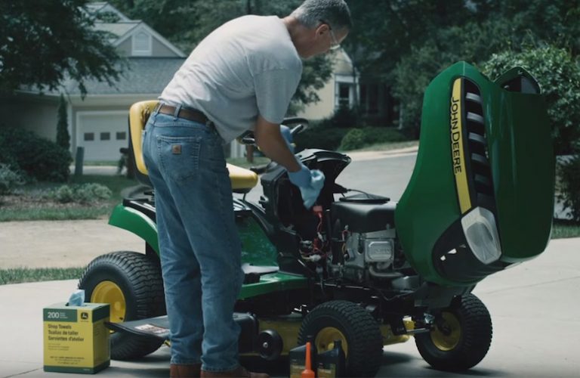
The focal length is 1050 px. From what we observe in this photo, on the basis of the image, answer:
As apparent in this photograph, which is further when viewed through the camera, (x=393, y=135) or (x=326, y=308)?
(x=393, y=135)

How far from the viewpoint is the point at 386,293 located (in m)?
5.49

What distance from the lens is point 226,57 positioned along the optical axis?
15.7 feet

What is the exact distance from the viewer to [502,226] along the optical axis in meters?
4.95

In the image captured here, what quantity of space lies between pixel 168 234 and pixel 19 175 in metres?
18.0

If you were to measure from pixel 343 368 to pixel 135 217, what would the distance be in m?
1.71

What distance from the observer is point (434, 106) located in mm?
5156

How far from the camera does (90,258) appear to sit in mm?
11516

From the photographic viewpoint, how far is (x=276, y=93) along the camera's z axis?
4.68 meters

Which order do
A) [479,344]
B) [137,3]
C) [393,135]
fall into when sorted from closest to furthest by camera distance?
1. [479,344]
2. [393,135]
3. [137,3]

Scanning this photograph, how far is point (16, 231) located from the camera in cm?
1435

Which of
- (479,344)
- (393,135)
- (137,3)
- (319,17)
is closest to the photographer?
(319,17)

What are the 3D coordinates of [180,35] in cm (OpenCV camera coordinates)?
(-560, -783, 5366)

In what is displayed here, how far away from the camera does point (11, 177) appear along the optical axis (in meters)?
20.7

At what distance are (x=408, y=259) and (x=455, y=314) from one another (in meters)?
0.71

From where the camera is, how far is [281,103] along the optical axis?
15.4 feet

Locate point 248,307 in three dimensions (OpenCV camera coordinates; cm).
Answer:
(-23, 67, 597)

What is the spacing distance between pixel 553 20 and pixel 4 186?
24640 mm

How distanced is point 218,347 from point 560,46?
668 inches

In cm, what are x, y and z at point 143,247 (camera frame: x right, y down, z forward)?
(-177, 70, 1266)

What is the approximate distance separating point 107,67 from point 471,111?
23172 millimetres

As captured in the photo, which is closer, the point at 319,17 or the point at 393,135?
the point at 319,17

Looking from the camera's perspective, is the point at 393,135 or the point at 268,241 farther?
the point at 393,135
